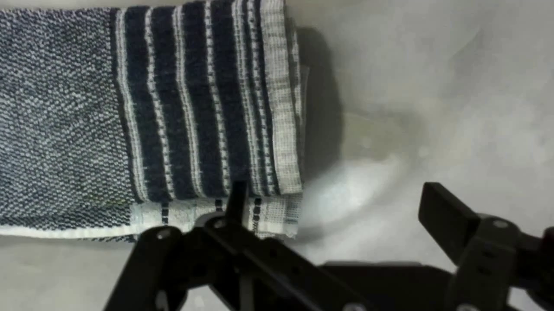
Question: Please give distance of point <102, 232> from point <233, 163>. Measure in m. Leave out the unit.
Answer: 0.114

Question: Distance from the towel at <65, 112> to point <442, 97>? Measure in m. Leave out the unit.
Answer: 0.253

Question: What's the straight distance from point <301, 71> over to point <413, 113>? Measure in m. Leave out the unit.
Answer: 0.085

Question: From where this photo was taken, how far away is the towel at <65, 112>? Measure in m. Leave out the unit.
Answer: 0.206

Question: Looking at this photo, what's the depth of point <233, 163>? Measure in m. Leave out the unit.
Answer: 0.203

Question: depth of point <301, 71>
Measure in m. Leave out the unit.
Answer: 0.210

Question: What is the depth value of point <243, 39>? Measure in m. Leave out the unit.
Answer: 0.194

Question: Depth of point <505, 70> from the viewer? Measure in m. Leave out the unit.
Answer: 0.216

